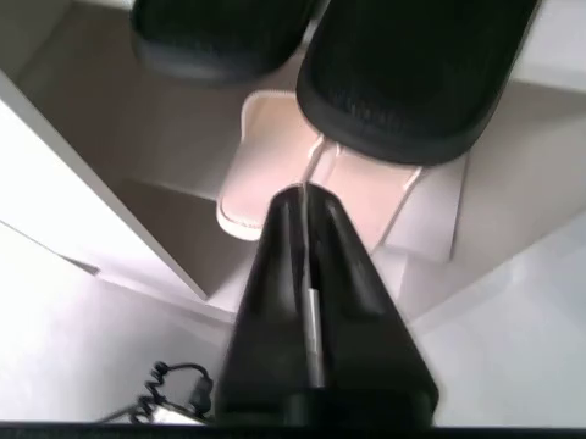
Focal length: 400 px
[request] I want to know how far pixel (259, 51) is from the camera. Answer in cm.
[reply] about 18.7 cm
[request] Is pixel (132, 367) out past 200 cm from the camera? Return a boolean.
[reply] false
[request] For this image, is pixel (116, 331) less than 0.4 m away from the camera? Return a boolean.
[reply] false
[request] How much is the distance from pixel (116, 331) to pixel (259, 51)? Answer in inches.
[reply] about 26.9 in
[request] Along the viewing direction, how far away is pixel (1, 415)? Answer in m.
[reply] about 0.706 m
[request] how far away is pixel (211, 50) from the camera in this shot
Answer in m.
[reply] about 0.189 m
